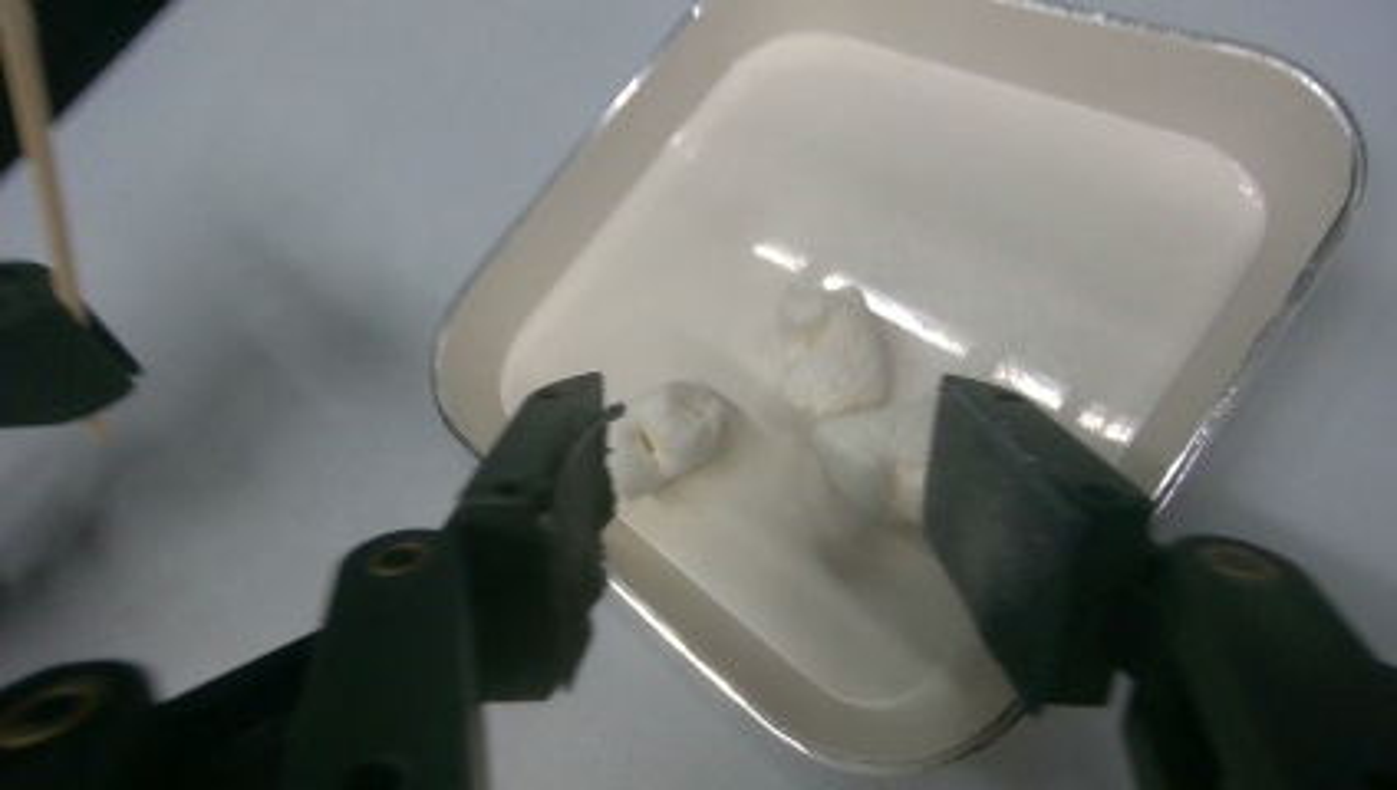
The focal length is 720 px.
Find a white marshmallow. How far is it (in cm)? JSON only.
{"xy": [667, 432], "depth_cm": 15.5}
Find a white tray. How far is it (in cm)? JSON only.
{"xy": [1069, 179], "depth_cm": 15.3}
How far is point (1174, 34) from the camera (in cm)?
13.8
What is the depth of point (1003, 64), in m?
0.16
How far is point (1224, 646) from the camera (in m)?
0.06
